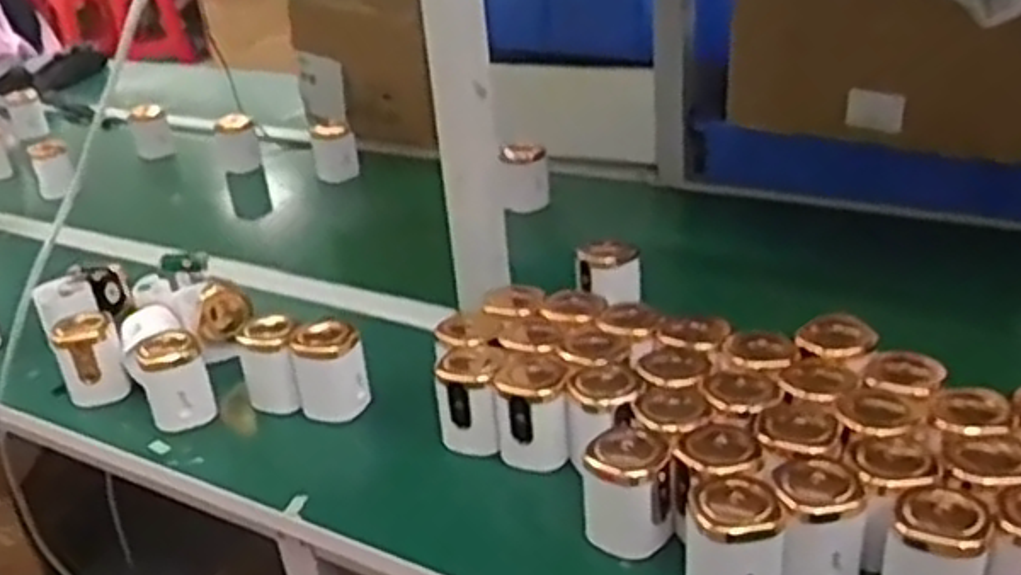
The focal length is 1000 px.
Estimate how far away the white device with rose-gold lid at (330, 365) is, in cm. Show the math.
Edges: (320, 320), (339, 423)
Real size ~ 9.0 cm
Apparent size = sqrt((339 - 320)**2 + (423 - 320)**2) = 105 px
Depth = focal length * real size / apparent size = 1000 * 9.0 / 105 = 85.7 cm
